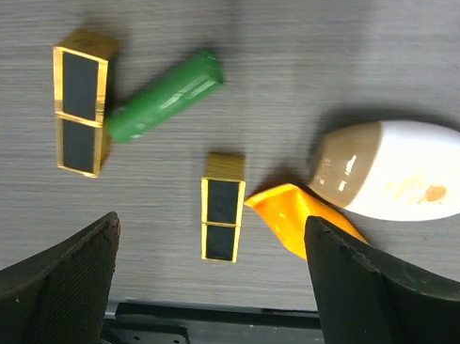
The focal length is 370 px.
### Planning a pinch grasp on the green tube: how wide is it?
I'd estimate 1.8cm.

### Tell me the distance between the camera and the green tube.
17.1cm from the camera.

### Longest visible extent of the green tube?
I make the green tube about 6.8cm.

